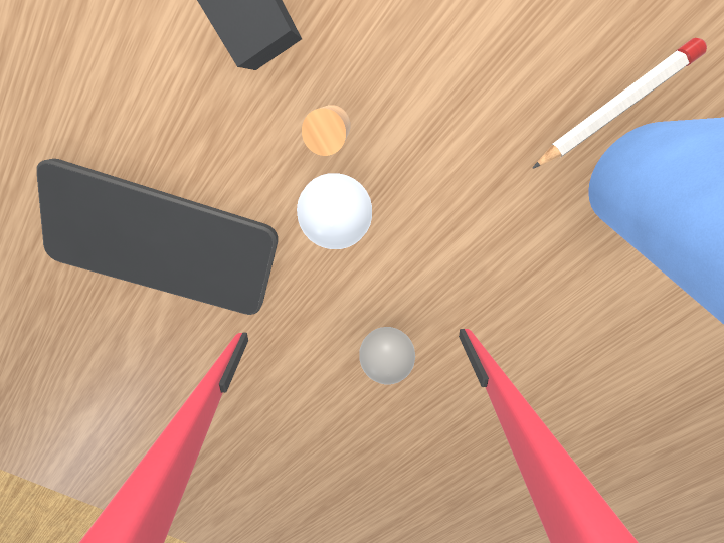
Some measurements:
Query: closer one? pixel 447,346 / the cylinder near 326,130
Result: the cylinder near 326,130
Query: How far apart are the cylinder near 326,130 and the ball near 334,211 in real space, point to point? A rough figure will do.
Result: ~4cm
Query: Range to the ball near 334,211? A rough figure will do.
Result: ~18cm
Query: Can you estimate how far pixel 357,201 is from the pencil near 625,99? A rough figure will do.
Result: ~15cm
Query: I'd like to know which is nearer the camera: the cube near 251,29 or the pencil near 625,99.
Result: the cube
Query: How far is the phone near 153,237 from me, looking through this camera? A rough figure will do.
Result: ~22cm
